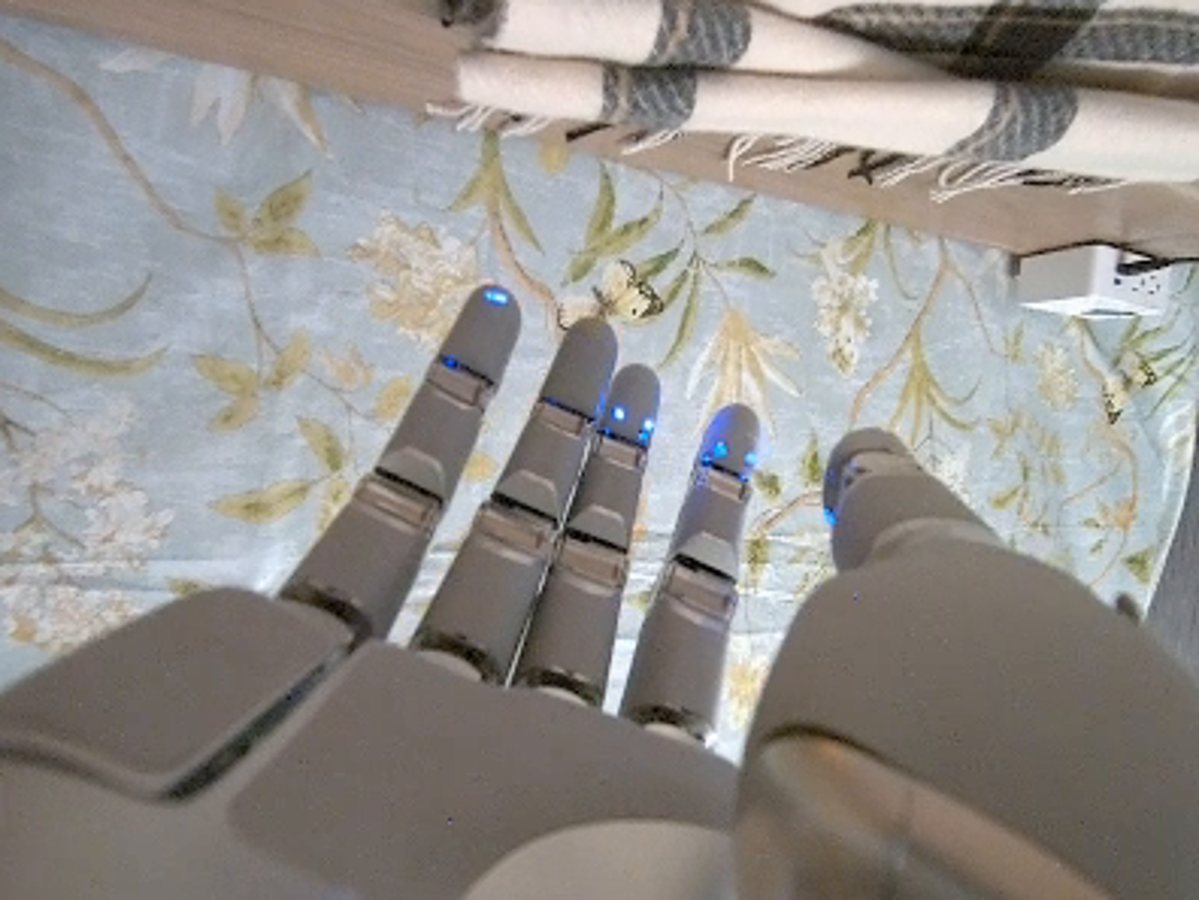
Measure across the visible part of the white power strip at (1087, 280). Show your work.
True span ~ 14.0 cm
Edges: (1018, 280), (1167, 280)
Span in the image = 1167 - 1018 = 149 px
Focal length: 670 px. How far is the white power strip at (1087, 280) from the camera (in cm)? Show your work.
Distance = focal length * true span / span in the image = 670 * 14.0 / 149 = 63.0 cm
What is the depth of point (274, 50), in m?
0.334
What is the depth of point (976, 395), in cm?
66.4
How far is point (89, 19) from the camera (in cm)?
31.3
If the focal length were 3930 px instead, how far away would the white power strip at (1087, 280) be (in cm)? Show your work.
Distance = focal length * true span / span in the image = 3930 * 14.0 / 149 = 369.3 cm
